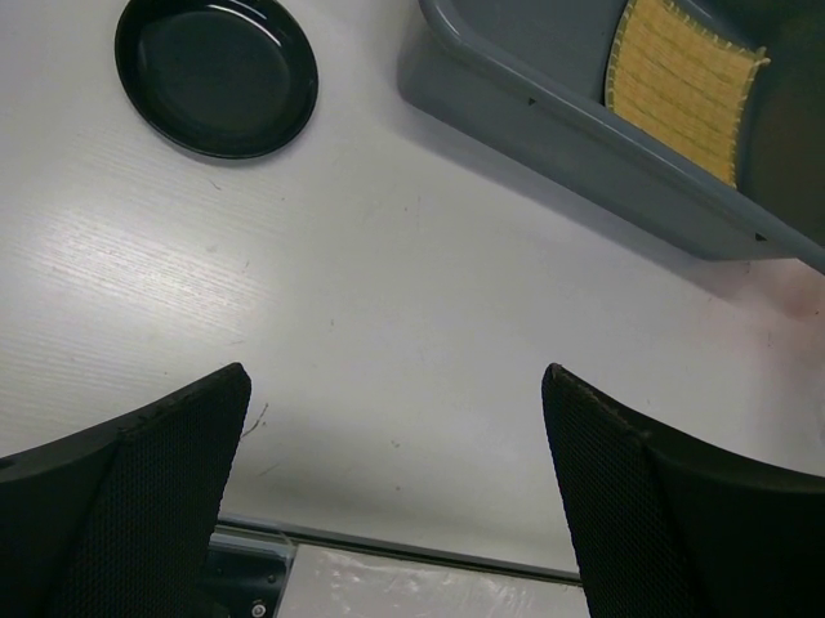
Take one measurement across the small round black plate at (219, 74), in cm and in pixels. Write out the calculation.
True size ≈ 14.5 cm
Opposite edges: (121, 79), (317, 79)
Size in the image = 317 − 121 = 196 px
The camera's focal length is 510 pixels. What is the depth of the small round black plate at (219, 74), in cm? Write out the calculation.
Depth = focal length × true size ÷ size in the image = 510 × 14.5 ÷ 196 = 37.7 cm
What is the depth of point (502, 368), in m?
0.494
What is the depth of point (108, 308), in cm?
36.6
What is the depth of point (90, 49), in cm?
37.1
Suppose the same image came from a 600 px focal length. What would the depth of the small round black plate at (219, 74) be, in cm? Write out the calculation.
Depth = focal length × true size ÷ size in the image = 600 × 14.5 ÷ 196 = 44.4 cm
